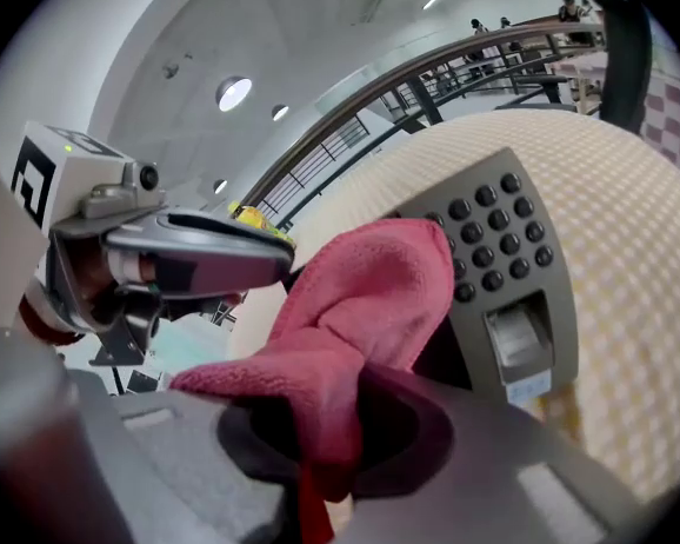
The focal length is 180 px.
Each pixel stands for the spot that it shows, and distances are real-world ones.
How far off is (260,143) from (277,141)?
0.577m

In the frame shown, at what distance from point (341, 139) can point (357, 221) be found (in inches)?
287.25

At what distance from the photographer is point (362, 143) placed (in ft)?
19.266

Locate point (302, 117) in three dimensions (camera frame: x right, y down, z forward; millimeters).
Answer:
(-1295, -5398, 4980)

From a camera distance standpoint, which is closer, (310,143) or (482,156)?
(482,156)

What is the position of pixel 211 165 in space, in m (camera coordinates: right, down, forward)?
(-4.029, -3.340, 4.356)

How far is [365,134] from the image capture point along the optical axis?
5732 mm

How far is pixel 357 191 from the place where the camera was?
0.509 meters

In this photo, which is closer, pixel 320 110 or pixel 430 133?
pixel 430 133

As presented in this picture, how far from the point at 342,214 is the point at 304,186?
7295 mm

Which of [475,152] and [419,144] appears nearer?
[475,152]

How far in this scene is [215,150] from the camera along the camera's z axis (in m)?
4.086

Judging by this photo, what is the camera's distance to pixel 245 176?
5.607 m

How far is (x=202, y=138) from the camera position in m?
3.411

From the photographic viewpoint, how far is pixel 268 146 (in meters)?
5.265

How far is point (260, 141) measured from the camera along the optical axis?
195.60 inches

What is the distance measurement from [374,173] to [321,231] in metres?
0.242
